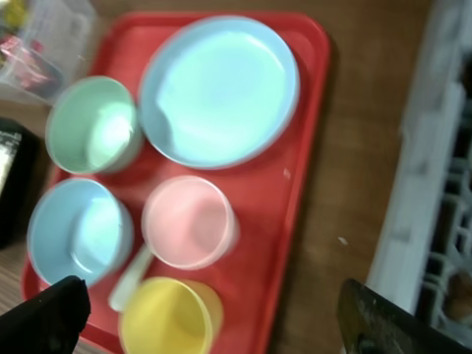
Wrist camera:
Input: Of the bowl seen at [80, 224] and the pink cup seen at [189, 219], which one is closer to the gripper's fingertips?
A: the bowl
B: the pink cup
Output: B
Input: Which is closer to the gripper's fingertips, the yellow cup seen at [171, 318] or the pale blue plate seen at [219, 89]?
A: the yellow cup
B: the pale blue plate
Output: A
